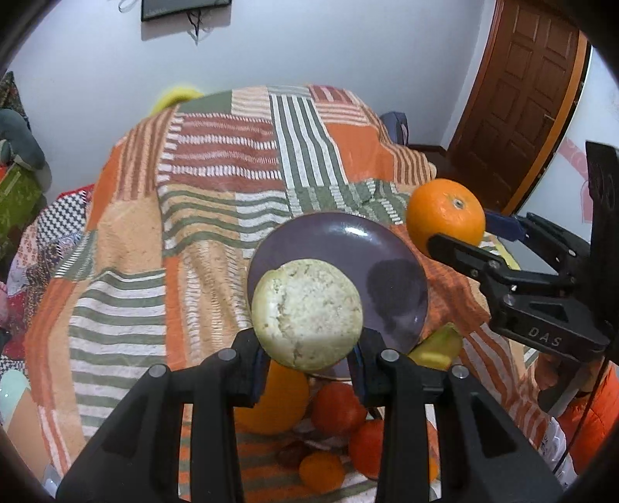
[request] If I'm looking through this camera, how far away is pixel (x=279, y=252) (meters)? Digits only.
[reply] 0.259
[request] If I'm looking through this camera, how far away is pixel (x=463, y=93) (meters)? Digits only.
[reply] 1.397
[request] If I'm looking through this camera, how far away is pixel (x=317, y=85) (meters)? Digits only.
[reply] 0.550
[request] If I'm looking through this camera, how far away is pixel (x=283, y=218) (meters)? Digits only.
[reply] 0.319
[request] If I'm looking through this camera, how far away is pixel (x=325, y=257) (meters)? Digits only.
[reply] 0.264
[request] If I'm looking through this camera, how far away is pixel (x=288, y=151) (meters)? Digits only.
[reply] 0.384
